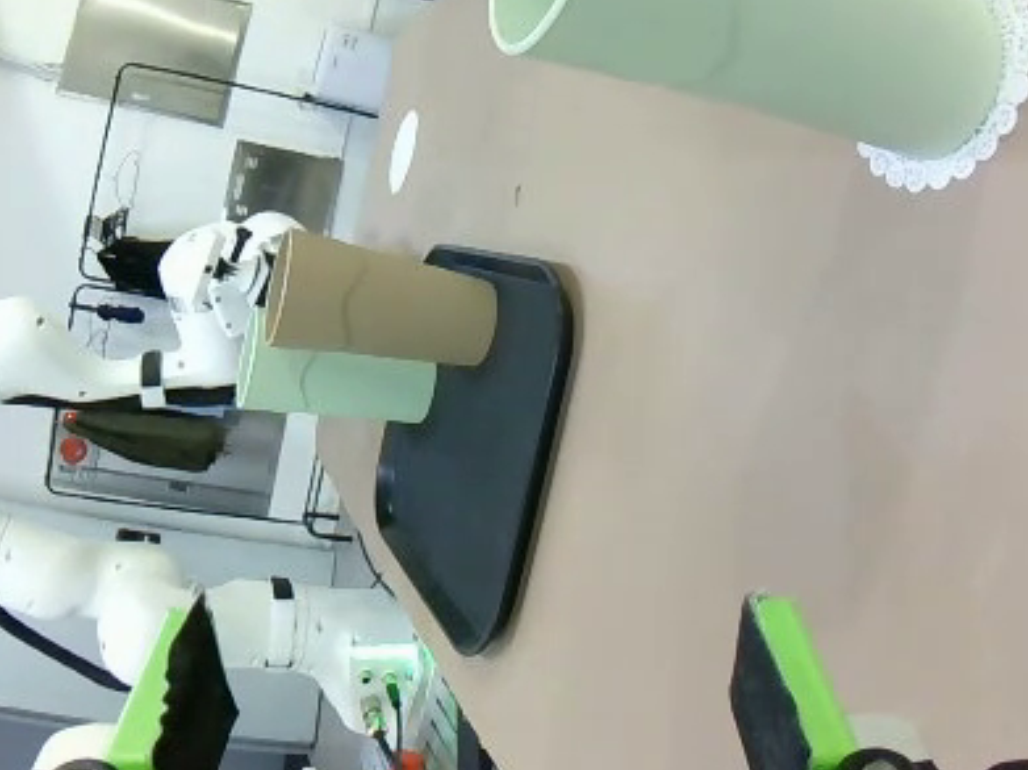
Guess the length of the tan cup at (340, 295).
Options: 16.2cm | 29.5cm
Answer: 16.2cm
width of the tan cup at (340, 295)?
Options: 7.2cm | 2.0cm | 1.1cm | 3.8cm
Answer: 7.2cm
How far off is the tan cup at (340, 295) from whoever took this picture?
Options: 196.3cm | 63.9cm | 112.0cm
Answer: 63.9cm
